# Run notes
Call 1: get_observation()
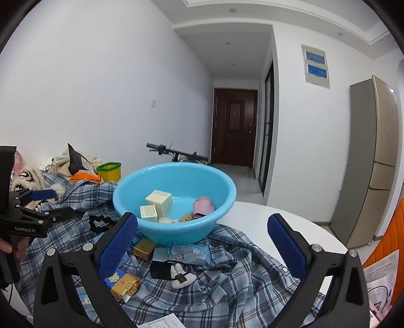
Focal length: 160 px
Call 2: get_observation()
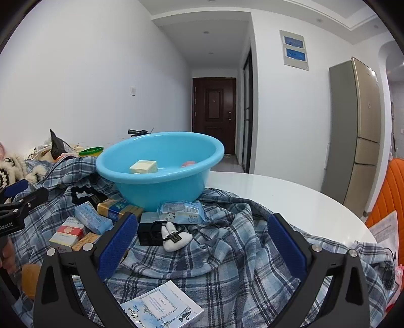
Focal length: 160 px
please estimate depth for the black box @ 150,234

8.5in

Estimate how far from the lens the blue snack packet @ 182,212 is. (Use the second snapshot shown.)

9.9in

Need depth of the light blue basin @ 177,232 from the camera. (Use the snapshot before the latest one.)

9.8in

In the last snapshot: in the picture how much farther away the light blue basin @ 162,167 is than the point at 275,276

13.7in

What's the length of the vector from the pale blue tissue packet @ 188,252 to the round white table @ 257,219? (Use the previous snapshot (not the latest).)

11.7in

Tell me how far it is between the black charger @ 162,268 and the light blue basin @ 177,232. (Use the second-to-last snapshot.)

3.2in

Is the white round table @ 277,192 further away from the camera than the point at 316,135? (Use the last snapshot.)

no

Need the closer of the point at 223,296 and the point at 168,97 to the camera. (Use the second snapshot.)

the point at 223,296

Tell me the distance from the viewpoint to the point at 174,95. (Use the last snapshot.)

101.6in

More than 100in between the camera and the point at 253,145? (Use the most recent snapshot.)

no

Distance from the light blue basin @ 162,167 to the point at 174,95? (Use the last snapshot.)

98.4in

